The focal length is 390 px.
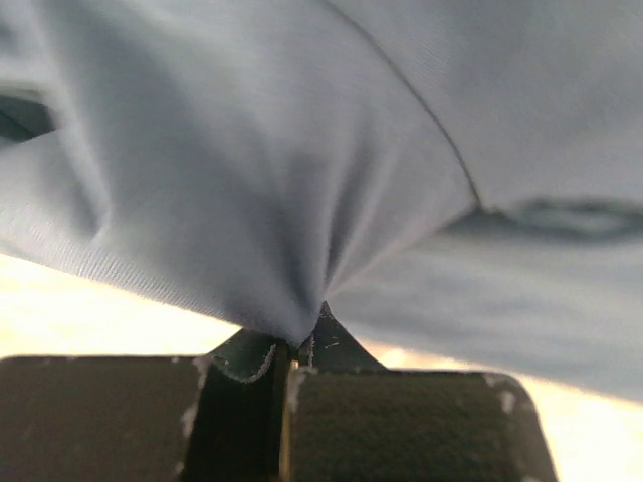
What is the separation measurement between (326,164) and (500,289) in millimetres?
109

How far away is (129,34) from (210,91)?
31 millimetres

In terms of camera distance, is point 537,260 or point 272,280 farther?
point 537,260

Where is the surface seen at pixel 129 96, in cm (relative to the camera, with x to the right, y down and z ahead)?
(-6.5, -5.0, 13.3)

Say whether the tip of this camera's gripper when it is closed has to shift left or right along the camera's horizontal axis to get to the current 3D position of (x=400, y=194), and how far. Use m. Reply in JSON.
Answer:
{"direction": "right", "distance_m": 0.034}

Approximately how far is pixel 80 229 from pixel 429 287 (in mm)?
149

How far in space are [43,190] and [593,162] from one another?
0.649 feet

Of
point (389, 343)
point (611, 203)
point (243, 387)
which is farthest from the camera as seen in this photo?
point (389, 343)

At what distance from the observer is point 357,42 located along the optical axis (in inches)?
4.69

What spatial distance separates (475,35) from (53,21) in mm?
132

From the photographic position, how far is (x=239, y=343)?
8.6 centimetres

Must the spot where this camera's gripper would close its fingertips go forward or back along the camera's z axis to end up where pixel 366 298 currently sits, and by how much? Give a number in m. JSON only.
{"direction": "forward", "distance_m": 0.043}

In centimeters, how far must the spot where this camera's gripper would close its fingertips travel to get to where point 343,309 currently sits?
5.3

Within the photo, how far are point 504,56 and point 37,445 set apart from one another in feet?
0.454

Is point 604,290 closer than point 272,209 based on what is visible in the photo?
No

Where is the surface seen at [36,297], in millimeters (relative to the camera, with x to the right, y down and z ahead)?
(-159, 30, 219)

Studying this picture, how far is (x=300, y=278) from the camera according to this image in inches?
4.90

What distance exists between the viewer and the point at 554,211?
0.151 meters

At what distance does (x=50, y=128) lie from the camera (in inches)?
6.05

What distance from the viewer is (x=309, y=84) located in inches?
4.90

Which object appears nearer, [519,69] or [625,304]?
[519,69]

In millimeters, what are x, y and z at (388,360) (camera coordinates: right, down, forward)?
(39, 67, 225)

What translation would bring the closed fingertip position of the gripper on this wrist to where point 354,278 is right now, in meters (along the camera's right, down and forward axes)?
(0.022, -0.001, 0.035)

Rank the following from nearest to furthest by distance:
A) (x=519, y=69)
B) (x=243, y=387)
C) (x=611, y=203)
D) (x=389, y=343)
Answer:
(x=243, y=387)
(x=519, y=69)
(x=611, y=203)
(x=389, y=343)

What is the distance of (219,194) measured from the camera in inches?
5.43

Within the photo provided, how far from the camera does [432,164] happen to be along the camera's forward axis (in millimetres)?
138

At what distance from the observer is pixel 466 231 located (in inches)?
6.35
